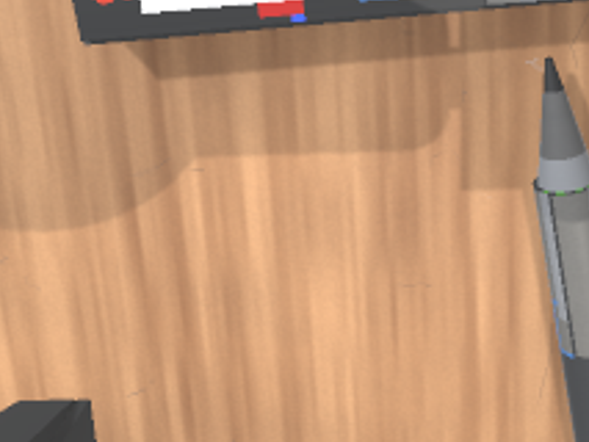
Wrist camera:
<question>Give me the depth of the spot at pixel <150, 26>.</question>
<answer>16.4 centimetres</answer>
<question>I'd like to know the distance between the spot at pixel <150, 26> and the spot at pixel <322, 98>.</question>
<answer>3.3 centimetres</answer>
<question>The spot at pixel <413, 225> from the spot at pixel <230, 109>, distance?</question>
<answer>4.0 centimetres</answer>
<question>7.4 centimetres — is the spot at pixel <128, 84> closer than that to the camera?</question>
<answer>nope</answer>
<question>farther from camera: the spot at pixel <31, 379> or the spot at pixel <322, 98>?</question>
<answer>the spot at pixel <31, 379></answer>
<question>the depth at the spot at pixel <230, 109>?</question>
<answer>18.3 centimetres</answer>
<question>Find the depth of the spot at pixel <250, 418>.</question>
<answer>21.1 centimetres</answer>
